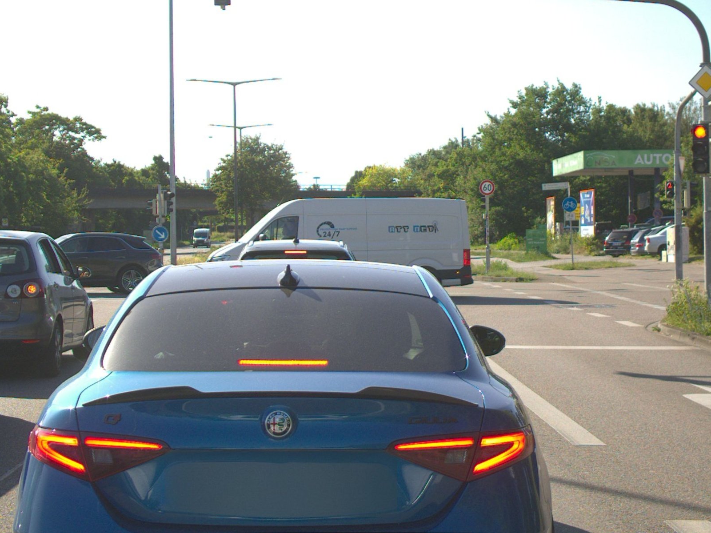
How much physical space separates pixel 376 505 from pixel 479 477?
0.33m

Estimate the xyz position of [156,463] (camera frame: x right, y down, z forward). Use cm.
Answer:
(-60, 59, 460)

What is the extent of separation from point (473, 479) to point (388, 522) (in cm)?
29

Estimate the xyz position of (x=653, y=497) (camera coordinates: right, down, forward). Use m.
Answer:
(1.77, 1.36, 9.07)

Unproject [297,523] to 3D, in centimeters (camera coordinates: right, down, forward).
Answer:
(-18, 77, 462)

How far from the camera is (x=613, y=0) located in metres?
24.7

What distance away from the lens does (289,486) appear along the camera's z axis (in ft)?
15.4

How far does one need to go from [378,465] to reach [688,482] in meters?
5.62

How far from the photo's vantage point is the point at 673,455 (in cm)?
1086

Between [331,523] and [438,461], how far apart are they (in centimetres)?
38

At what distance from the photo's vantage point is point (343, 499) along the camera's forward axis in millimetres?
4603

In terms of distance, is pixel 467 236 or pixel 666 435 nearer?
pixel 666 435

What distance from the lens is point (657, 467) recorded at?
10.4 meters

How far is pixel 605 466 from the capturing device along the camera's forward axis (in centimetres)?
1025

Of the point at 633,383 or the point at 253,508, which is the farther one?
the point at 633,383

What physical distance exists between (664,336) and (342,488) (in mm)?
19366

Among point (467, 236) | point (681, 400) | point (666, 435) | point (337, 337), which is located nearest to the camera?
point (337, 337)

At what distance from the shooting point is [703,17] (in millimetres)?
24661

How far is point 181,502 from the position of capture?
4589mm

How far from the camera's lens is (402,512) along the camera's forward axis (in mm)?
4607

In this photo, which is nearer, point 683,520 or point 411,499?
point 411,499

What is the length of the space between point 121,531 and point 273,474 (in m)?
0.50

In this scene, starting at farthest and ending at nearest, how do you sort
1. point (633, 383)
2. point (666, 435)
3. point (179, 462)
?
point (633, 383), point (666, 435), point (179, 462)
